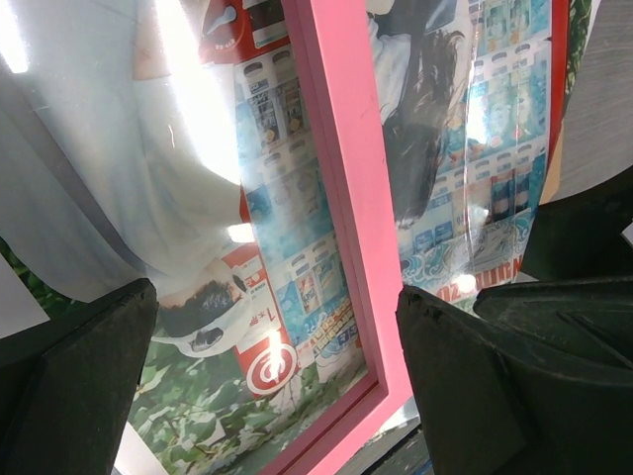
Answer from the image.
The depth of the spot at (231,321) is 17.1cm.
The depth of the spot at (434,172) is 20.9cm.
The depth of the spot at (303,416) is 22.4cm.
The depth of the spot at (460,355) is 9.9cm.
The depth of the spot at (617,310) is 20.2cm.
